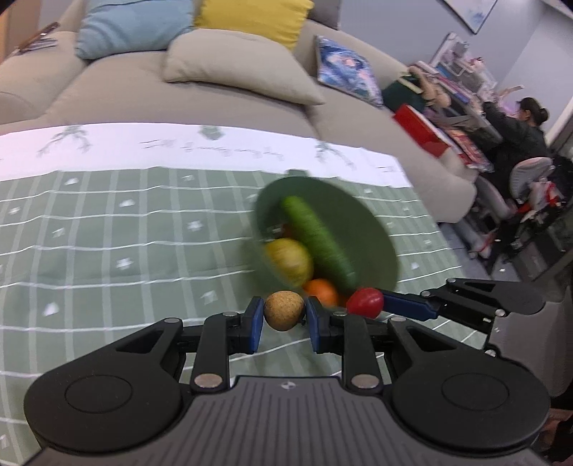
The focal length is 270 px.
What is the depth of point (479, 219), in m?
1.775
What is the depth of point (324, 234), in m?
0.306
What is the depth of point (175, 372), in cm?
7.7
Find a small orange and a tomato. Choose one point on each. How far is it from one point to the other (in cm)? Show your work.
Small orange: pixel (321, 288), depth ≈ 29.5 cm
Tomato: pixel (367, 301), depth ≈ 18.6 cm
Difference across the image ≈ 2.3 cm
Depth difference = 29.5 - 18.6 = 10.9 cm
Straight-line distance = sqrt(difference across the image^2 + depth difference^2) = sqrt(2.3^2 + 10.9^2) = 11.1 cm
